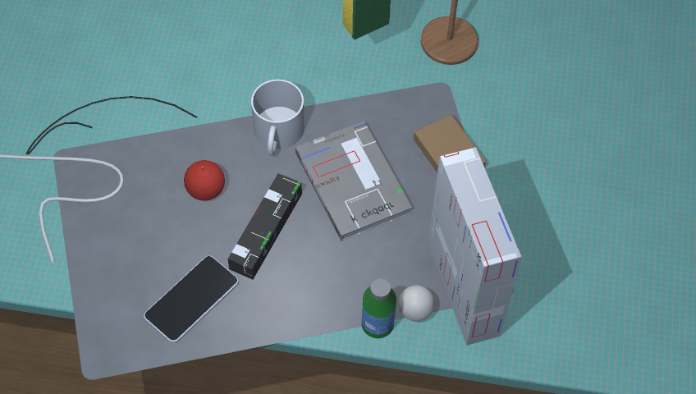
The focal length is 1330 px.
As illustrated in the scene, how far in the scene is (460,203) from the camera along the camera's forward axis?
1.913 m

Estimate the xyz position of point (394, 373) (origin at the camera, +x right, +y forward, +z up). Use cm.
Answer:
(9.5, 273.5, -36.3)

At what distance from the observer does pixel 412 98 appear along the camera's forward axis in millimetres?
2331

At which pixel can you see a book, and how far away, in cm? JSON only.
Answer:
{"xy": [353, 180], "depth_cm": 222.0}

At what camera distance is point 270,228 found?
2.151 meters

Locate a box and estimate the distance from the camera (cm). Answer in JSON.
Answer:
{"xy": [473, 245], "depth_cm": 189.3}

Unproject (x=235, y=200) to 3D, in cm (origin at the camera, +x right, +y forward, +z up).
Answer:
(-18.8, 222.1, -0.6)

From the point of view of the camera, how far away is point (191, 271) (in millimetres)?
2144

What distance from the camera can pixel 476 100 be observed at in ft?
7.646

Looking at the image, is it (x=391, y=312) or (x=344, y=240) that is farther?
(x=344, y=240)

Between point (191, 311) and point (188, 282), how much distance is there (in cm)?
5.1

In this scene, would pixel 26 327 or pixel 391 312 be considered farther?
pixel 26 327

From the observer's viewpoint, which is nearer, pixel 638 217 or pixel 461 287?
pixel 461 287

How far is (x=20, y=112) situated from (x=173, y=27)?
12.38 inches

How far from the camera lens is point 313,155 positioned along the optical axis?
2244mm

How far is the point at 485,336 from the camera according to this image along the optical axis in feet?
6.844

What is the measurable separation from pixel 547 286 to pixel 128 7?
91.2 centimetres

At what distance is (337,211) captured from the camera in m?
2.190

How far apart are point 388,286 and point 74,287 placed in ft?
1.696
